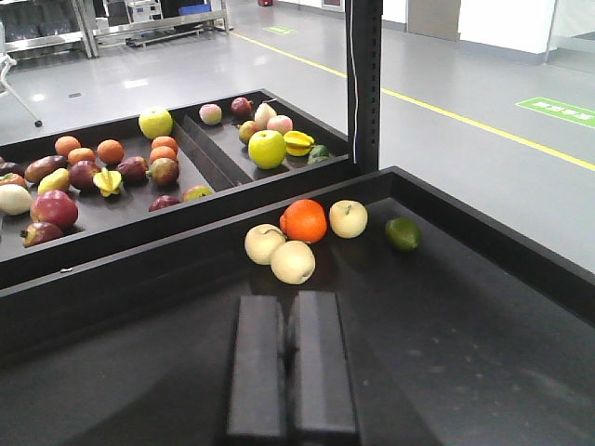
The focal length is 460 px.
How far is pixel x=356, y=217 from where the picture was taken, in inches? Roughly is fine.
37 inches
Estimate, in the real 3D scene, the distance from pixel x=547, y=127 to pixel x=250, y=218. Answer in inches. Roughly is fine.
110 inches
Pixel x=547, y=127 vs pixel x=127, y=198: is the first one farther from the camera?
yes
Camera-to-pixel x=294, y=215 range, in inches? Roughly is fine.
37 inches
How far off is pixel x=127, y=198 from pixel x=260, y=366, in inches? Roughly is fine.
47 inches
In this picture, how far from the camera is pixel x=250, y=218, in inches? Roughly is fine.
38 inches
Not the pixel distance, the real one: how far is pixel x=294, y=215 from pixel x=356, y=217, in inches? Roughly is fine.
5 inches
depth of pixel x=171, y=246
Answer in inches. Roughly is fine.
36 inches
